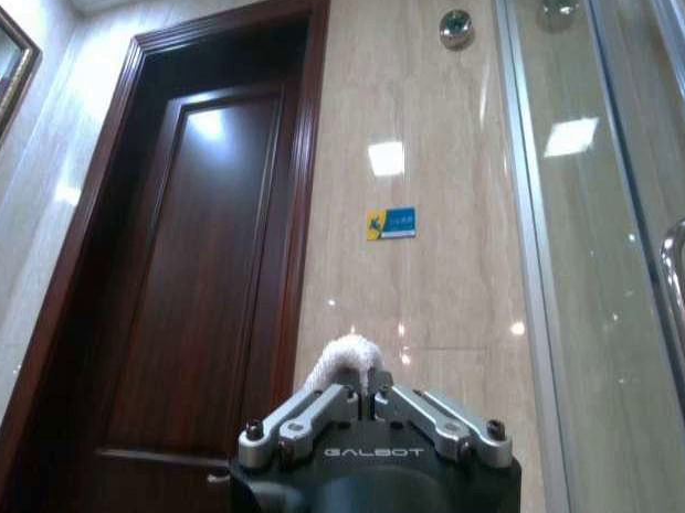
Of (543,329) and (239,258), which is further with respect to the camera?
(239,258)

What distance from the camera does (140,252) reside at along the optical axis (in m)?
1.184

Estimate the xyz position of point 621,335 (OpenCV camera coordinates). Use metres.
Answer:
(0.523, 0.112, 0.657)

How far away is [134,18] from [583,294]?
1.775 m

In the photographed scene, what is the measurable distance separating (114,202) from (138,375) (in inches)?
18.62

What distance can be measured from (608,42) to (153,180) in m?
1.420

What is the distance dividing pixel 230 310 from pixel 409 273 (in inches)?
20.80

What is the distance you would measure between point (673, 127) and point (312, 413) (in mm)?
989

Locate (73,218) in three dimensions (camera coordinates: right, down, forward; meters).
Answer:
(-0.866, -0.090, 1.131)

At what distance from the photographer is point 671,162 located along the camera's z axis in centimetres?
74.5

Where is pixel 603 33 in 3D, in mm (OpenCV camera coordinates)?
(653, -419, 887)

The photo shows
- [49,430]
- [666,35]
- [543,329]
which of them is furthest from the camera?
[49,430]

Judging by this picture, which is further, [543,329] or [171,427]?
[171,427]

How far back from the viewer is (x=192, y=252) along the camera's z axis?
1133 mm

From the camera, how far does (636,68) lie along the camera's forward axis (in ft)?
2.731

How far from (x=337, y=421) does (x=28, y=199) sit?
1.601m

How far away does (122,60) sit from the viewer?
141.6cm

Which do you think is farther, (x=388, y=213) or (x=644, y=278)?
(x=388, y=213)

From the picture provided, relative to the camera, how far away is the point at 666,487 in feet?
1.863

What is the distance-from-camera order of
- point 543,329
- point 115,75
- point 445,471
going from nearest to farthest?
point 445,471 → point 543,329 → point 115,75

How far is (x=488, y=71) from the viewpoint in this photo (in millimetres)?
959

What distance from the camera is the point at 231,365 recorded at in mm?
964

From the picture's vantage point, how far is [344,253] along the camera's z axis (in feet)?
2.899
